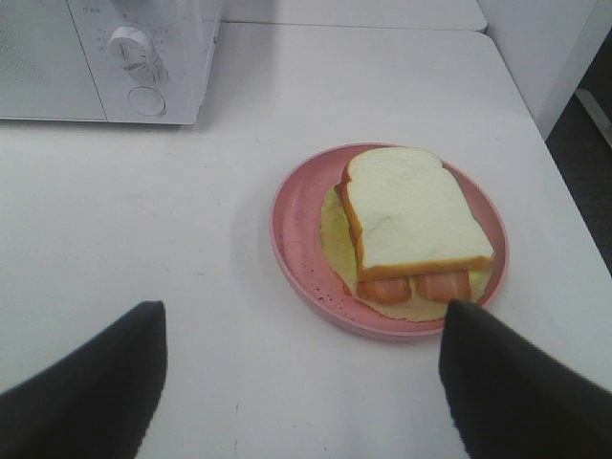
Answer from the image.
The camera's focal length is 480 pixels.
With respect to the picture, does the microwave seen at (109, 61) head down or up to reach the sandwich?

down

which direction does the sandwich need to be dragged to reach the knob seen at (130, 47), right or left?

left

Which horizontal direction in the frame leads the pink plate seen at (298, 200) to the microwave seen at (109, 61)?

left

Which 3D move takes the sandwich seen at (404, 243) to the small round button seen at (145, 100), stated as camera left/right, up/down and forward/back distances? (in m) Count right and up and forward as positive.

(-0.241, +0.138, +0.109)

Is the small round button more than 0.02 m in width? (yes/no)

Yes.

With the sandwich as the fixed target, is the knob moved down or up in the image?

down

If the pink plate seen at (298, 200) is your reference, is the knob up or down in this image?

up

